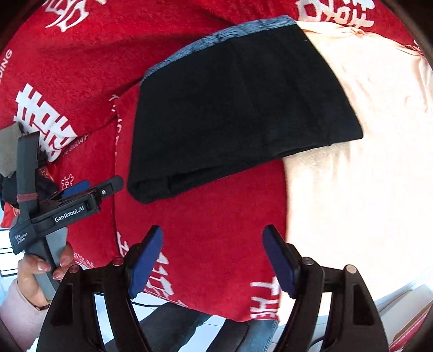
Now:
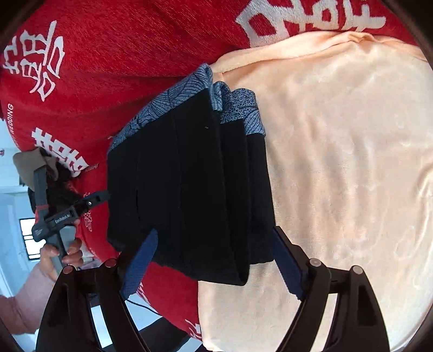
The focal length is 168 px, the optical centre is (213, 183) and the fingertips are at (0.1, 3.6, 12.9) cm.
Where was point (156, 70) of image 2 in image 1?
[222, 11]
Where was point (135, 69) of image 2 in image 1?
[207, 4]
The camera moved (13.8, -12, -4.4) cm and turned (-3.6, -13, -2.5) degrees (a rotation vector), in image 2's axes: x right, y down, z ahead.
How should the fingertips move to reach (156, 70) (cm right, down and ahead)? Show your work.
In image 1: (222, 11)
Lens distortion: too large to triangulate
Depth by eye ≈ 17.3 cm
Right of the camera ≈ -7.4 cm
Down from the camera ≈ -14.9 cm
Offset = (right, down, depth) - fingertips = (-7.4, -14.9, 17.3) - (0.1, 3.6, 12.9) = (-7.5, -18.5, 4.4) cm
Between the fingers? no
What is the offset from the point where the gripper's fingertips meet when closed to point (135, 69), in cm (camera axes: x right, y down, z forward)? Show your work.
In image 1: (207, 4)
Lens distortion: too large to triangulate
Depth by eye ≈ 16.5 cm
Right of the camera ≈ -10.2 cm
Down from the camera ≈ -15.1 cm
Offset = (right, down, depth) - fingertips = (-10.2, -15.1, 16.5) - (0.1, 3.6, 12.9) = (-10.3, -18.7, 3.6) cm
Between the fingers? no
